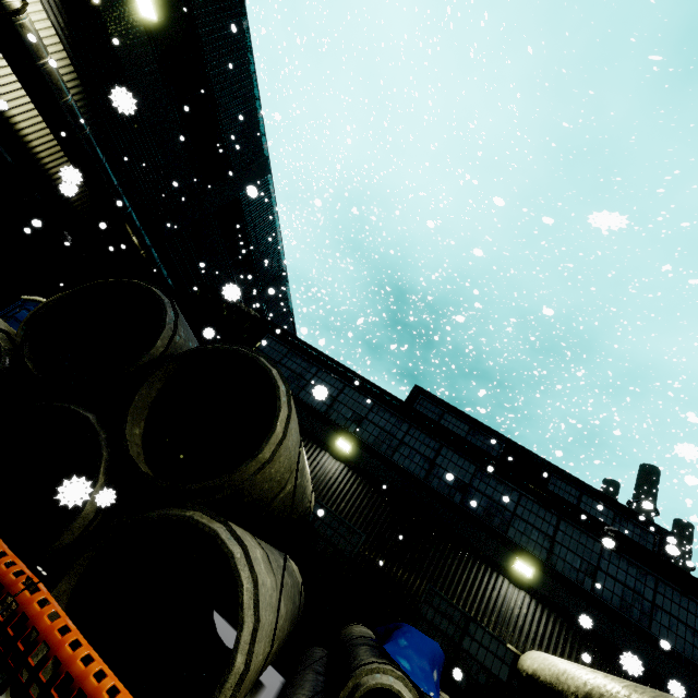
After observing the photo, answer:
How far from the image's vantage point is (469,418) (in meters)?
15.3

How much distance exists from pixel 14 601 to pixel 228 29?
59.6 ft

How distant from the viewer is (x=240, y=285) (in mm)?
21719

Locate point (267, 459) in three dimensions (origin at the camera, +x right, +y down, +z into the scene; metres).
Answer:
(-0.93, 1.27, 4.01)

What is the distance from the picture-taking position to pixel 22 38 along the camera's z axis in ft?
26.9

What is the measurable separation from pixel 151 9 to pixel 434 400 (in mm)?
15971

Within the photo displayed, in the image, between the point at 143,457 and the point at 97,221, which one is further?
the point at 97,221

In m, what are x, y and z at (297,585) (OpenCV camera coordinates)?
(-0.99, 4.51, 6.67)

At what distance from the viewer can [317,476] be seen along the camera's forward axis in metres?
10.8

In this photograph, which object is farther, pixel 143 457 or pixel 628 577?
pixel 628 577

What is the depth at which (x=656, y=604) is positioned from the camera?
30.7 ft

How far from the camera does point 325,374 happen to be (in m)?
13.0

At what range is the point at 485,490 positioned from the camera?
1085 centimetres

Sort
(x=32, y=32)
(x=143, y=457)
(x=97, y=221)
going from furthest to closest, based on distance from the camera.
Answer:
(x=97, y=221) → (x=32, y=32) → (x=143, y=457)

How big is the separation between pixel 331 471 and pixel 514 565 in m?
5.65

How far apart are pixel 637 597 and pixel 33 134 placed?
70.5 ft

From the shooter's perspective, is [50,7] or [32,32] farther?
[50,7]

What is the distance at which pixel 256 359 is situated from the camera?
4625 mm

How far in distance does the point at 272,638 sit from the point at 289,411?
255 centimetres

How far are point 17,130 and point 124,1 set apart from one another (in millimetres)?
5047

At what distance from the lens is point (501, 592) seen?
9.27 meters

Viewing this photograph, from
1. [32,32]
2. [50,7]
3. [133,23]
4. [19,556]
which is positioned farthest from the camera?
[133,23]

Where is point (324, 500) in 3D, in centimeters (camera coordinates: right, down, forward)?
(-73, 451, 1041)
